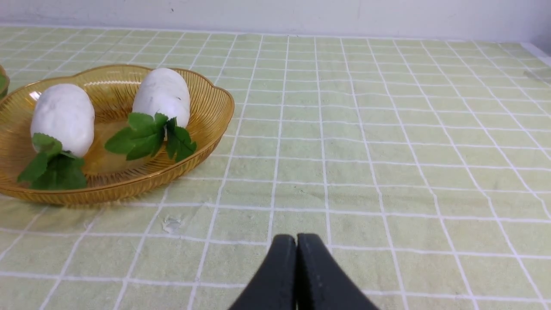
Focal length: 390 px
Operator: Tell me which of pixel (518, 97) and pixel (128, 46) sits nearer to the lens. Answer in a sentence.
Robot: For pixel (518, 97) versus pixel (128, 46), closer to the camera is pixel (518, 97).
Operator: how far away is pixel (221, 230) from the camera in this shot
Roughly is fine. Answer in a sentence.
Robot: The scene depth at pixel (221, 230) is 32 cm.
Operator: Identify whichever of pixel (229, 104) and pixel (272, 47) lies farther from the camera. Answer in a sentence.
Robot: Of pixel (229, 104) and pixel (272, 47), the one sitting further away is pixel (272, 47).
